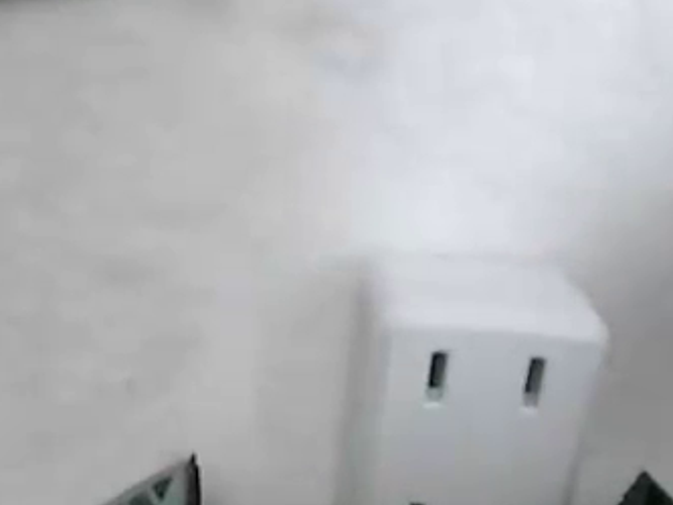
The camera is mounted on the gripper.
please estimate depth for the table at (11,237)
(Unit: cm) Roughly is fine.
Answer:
12 cm.
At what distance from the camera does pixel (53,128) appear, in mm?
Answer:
115 mm.
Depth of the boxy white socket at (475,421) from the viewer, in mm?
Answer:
121 mm.
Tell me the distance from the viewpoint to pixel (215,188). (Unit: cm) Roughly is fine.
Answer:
12 cm.
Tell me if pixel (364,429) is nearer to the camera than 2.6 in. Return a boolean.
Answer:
False
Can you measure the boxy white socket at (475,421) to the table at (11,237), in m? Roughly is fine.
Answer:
0.07 m.
